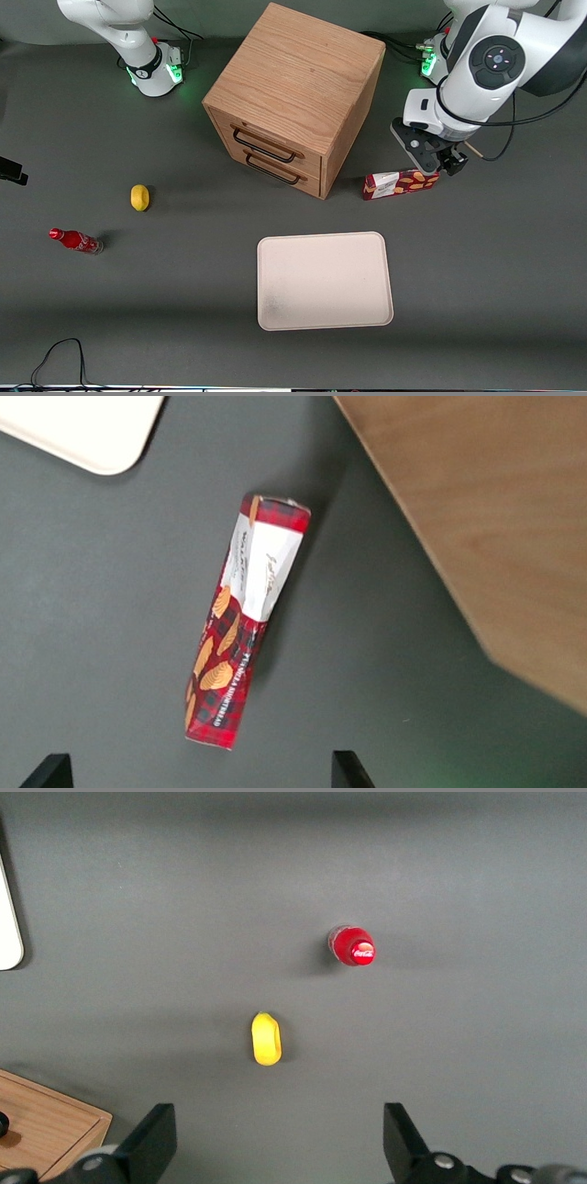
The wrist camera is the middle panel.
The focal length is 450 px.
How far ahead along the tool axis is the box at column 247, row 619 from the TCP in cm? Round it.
19 cm
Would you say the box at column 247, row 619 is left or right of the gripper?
Right
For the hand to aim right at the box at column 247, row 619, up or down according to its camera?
Up
